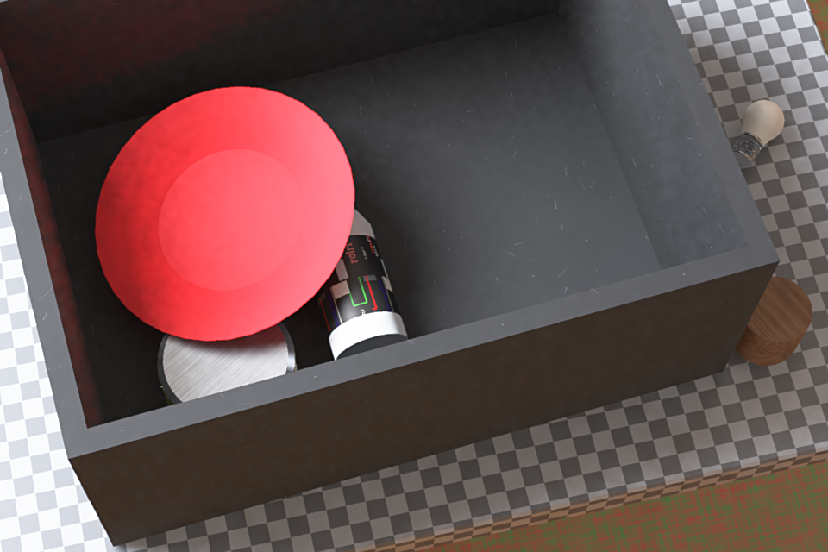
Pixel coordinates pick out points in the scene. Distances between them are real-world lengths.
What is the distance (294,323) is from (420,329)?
8.1cm

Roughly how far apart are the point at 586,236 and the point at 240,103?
244 millimetres

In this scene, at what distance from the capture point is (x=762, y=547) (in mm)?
1784

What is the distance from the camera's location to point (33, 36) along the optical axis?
1.039 m

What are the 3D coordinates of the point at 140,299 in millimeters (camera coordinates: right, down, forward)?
(-171, 15, 1063)

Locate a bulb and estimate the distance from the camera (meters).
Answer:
(757,130), 1.142 meters

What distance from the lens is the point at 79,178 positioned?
1.139 metres

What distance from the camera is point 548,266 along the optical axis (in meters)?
1.119

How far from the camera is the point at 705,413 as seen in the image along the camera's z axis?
1.082 m

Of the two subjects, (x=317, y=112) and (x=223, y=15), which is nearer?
(x=223, y=15)

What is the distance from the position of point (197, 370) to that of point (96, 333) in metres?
0.088

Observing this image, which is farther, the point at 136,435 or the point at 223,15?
the point at 223,15

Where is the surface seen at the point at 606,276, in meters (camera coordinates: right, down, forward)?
(0.127, 0.000, 1.117)

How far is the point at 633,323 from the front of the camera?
3.145 ft

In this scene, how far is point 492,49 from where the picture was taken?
1.187 meters

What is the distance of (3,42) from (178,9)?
108 mm

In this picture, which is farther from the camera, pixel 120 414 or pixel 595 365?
pixel 120 414

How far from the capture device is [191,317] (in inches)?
41.51
